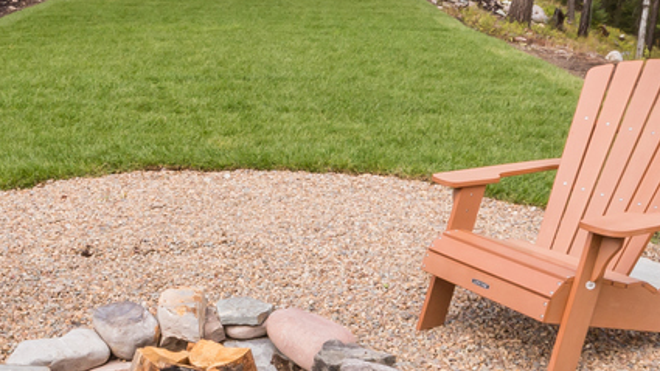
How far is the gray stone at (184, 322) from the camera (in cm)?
277.9
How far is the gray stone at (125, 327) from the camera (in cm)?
276.0
